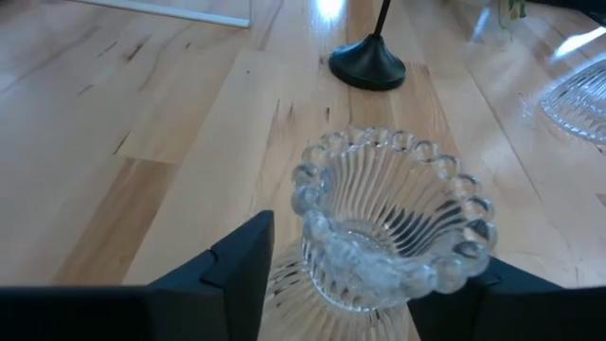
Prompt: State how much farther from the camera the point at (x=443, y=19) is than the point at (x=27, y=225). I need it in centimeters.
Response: approx. 27.1 centimeters

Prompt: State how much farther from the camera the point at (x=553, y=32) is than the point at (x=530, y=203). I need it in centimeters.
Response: approx. 23.9 centimeters

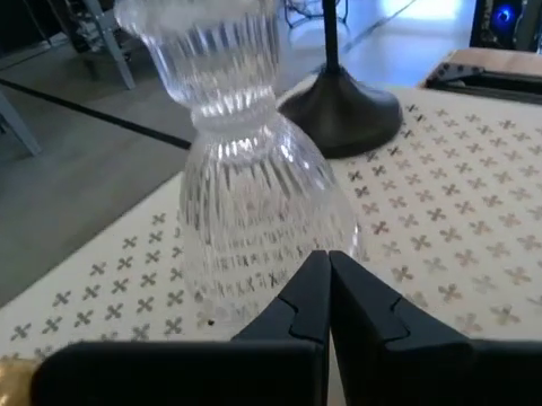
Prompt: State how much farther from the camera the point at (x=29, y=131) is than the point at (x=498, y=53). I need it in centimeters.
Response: approx. 232.7 centimeters

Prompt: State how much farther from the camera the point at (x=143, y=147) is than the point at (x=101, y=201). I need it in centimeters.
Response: approx. 37.9 centimeters

